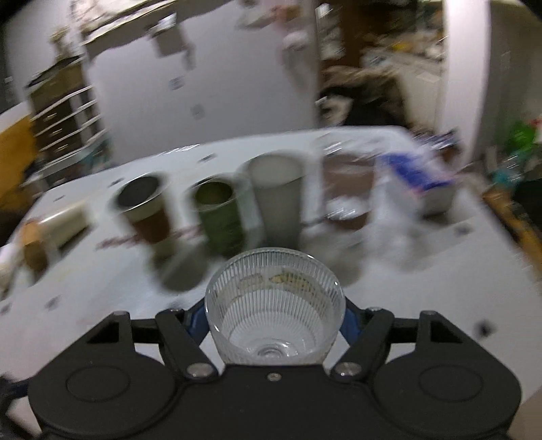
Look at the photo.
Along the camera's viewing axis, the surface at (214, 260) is 331 mm out.
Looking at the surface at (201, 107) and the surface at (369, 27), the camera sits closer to the surface at (201, 107).
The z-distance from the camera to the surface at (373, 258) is 308 mm.
